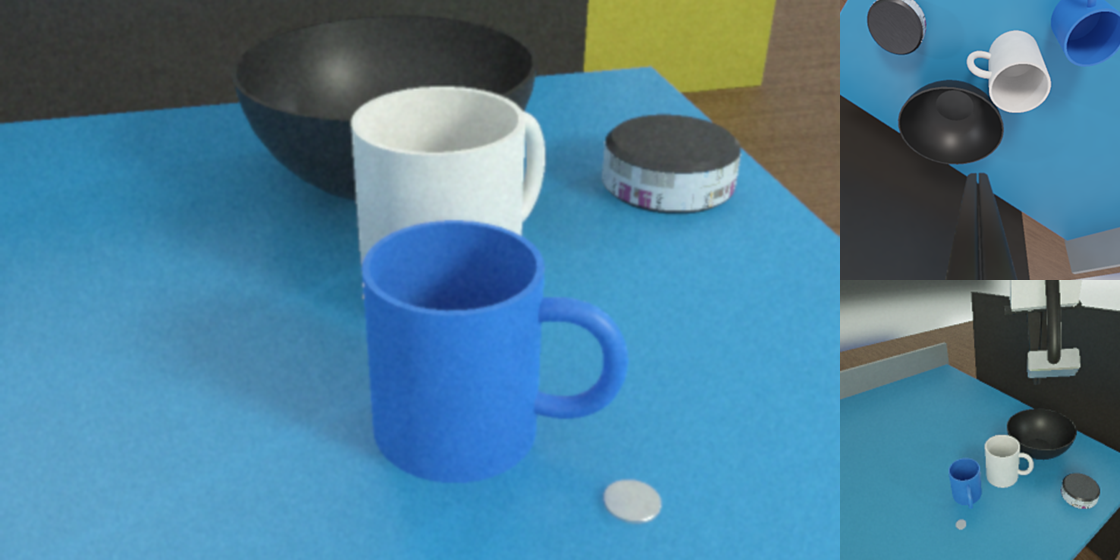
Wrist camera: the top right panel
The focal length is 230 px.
straight-line distance the bowl at pixel (951, 122) to the can at pixel (896, 23) (centimeters):
23.1
viewer distance to the mug at pixel (1015, 79) (centimeters):
42.4
distance from camera to the bowl at pixel (951, 122) (centimeters):
51.3
farther target (the spot at pixel (879, 235), the can at pixel (896, 23)):
spot at pixel (879, 235)
